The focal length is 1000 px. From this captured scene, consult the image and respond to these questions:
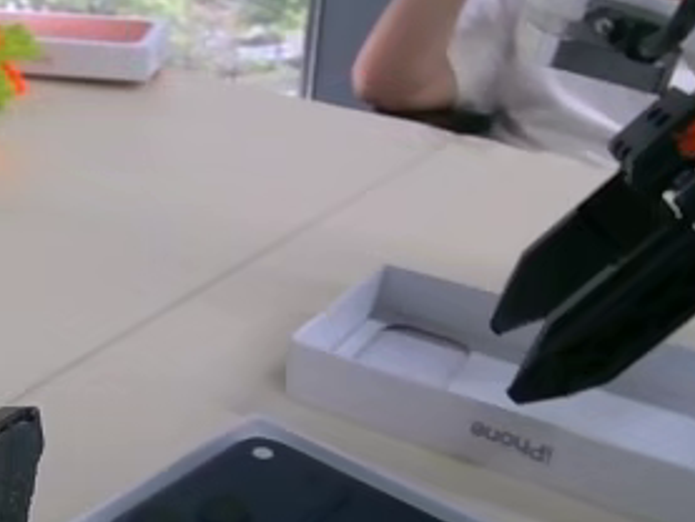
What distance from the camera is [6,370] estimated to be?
0.353 m

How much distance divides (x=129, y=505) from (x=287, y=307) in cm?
17.0

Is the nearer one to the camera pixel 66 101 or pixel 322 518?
pixel 322 518

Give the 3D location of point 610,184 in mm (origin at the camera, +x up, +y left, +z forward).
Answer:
(25, -88, 342)

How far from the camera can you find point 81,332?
0.387m

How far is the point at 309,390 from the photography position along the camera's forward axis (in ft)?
1.190

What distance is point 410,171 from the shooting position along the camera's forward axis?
651 mm

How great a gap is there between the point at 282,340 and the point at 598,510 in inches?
5.68

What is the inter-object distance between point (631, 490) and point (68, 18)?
0.600 m

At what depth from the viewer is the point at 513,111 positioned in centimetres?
106.2

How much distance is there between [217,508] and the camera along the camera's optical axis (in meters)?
0.270

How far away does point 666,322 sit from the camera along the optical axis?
0.296m

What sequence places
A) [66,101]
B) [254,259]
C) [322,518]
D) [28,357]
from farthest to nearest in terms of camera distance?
[66,101] > [254,259] > [28,357] > [322,518]

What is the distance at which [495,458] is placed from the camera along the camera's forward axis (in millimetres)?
339

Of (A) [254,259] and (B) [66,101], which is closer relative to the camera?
(A) [254,259]

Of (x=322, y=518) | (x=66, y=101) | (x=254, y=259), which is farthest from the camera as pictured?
(x=66, y=101)

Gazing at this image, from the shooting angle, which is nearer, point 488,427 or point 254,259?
point 488,427

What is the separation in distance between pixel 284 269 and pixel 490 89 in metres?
0.671

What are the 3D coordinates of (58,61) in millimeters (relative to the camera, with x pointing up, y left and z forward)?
(144, 209, 725)

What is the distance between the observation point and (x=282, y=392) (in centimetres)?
36.8

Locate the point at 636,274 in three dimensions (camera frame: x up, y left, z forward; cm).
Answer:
(-0.5, -8.3, 29.0)

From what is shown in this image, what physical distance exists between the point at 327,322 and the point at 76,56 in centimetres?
42.1

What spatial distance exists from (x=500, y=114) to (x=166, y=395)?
78.9 cm
